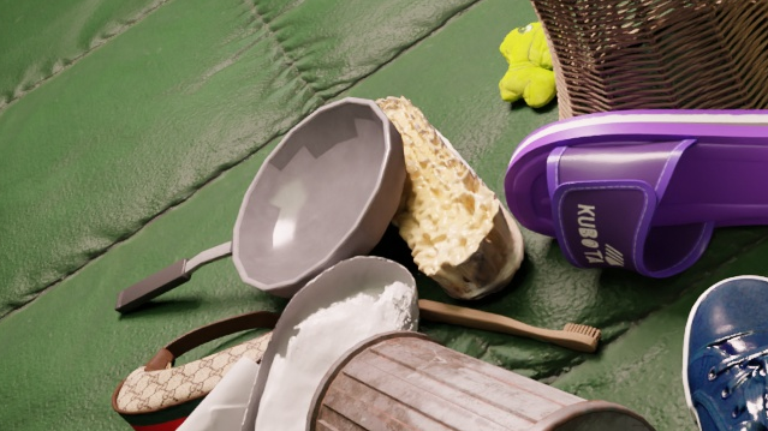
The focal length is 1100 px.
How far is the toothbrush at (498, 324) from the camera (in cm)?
80.7
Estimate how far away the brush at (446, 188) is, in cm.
91.1
